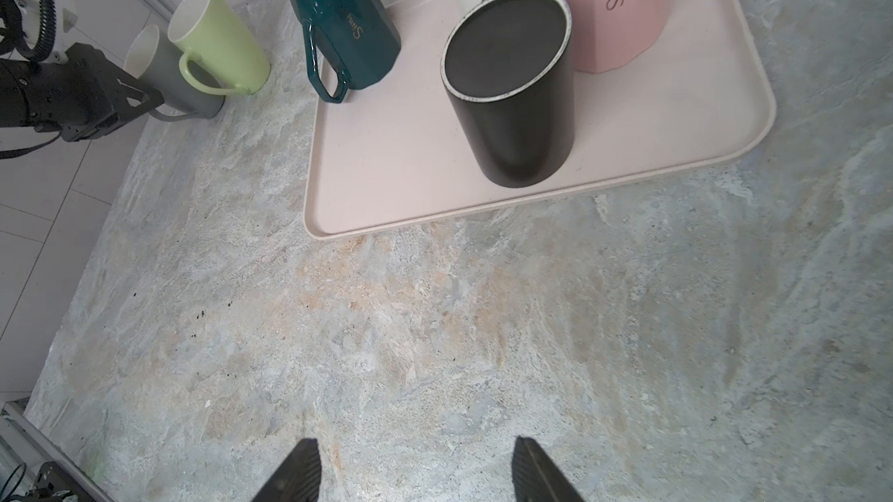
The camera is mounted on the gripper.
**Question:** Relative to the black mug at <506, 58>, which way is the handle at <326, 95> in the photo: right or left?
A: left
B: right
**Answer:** A

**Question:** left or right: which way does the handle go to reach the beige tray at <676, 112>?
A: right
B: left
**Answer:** A

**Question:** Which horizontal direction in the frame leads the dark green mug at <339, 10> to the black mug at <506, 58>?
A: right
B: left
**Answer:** A

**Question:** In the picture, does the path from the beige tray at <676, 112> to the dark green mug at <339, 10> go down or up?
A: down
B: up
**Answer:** B

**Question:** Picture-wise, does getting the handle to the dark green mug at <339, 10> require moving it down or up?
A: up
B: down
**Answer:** A

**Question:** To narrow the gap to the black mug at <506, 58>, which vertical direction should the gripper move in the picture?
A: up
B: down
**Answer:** A

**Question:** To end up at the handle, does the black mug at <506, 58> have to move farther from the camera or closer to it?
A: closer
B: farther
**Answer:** B

